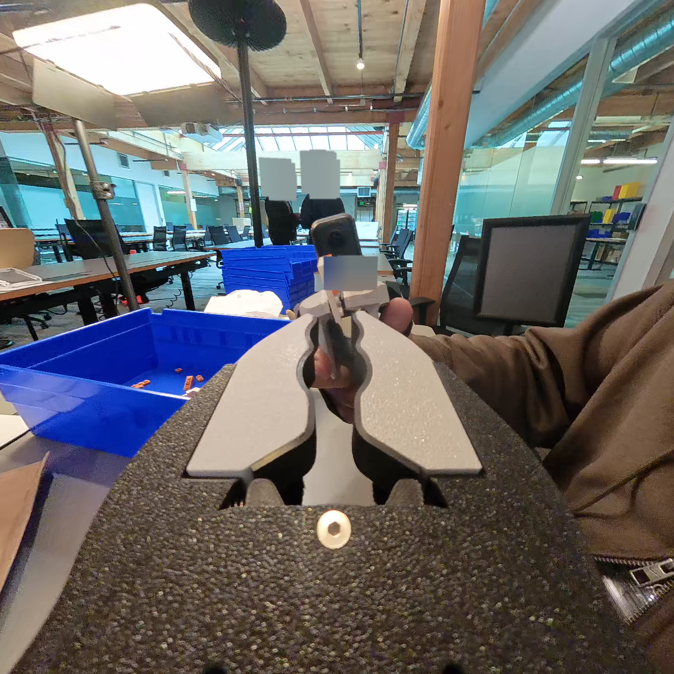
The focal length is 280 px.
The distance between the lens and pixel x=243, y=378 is 88 millimeters.
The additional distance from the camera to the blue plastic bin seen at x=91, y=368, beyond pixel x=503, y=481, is 331 millimeters.
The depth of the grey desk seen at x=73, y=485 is 272 millimeters.
